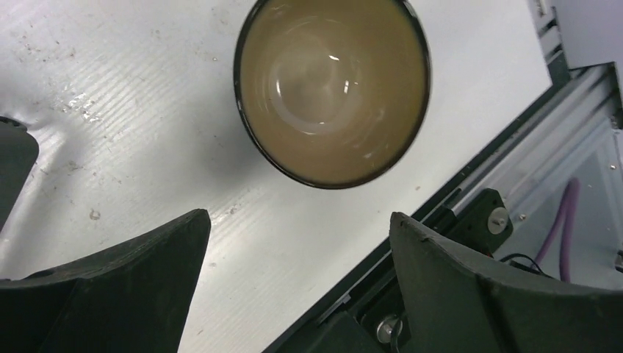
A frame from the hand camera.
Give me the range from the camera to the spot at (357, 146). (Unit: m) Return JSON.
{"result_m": 0.216}

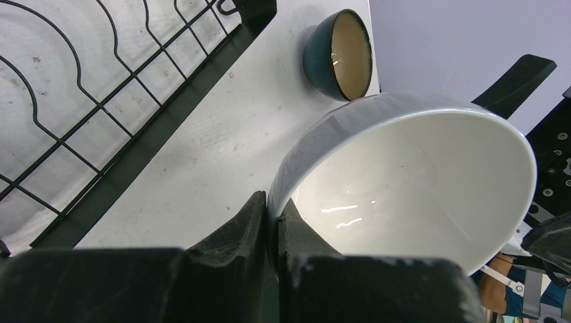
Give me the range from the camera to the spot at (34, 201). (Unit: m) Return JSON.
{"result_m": 0.201}

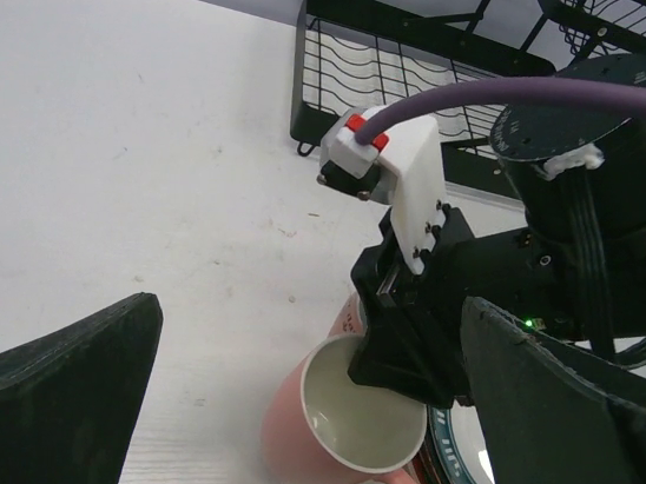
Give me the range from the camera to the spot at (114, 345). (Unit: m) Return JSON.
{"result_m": 0.118}

